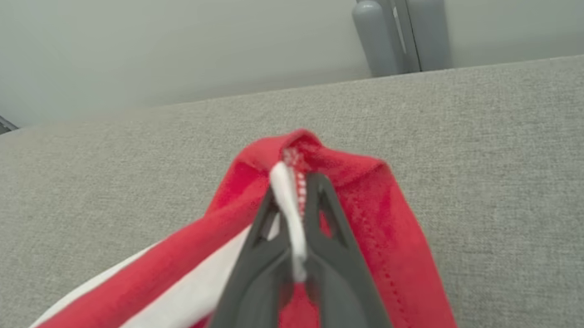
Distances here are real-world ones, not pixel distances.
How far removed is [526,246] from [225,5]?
0.498 m

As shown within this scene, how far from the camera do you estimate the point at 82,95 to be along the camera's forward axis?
0.838 m

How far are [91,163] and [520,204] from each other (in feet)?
0.990

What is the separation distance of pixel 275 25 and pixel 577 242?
1.582ft

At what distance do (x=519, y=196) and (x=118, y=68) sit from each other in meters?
0.712

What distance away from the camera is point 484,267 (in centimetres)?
17.1

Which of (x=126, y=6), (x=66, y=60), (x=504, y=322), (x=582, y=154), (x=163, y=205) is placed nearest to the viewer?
(x=504, y=322)

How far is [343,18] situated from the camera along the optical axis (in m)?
0.533

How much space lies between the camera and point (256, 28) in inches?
22.86

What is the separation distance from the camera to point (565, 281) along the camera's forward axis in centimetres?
15.8

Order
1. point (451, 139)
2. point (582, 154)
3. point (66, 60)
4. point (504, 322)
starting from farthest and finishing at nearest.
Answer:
point (66, 60) > point (451, 139) > point (582, 154) > point (504, 322)

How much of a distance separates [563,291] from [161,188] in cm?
22.8

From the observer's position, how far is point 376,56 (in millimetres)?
553

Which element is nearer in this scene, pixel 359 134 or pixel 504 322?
pixel 504 322

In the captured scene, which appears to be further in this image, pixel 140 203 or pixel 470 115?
pixel 140 203

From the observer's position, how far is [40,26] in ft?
2.223

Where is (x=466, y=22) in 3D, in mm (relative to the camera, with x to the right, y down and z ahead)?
(212, -173, 495)

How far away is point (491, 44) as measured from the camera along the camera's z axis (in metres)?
0.512

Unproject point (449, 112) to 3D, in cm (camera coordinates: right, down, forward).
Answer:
(8.9, -2.9, 23.1)

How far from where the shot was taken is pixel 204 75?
2.266 feet

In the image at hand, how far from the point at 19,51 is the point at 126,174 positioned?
0.646 meters

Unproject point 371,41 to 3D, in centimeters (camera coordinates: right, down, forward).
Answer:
(10.5, -16.3, 54.0)

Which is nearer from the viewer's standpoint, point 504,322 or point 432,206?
point 504,322
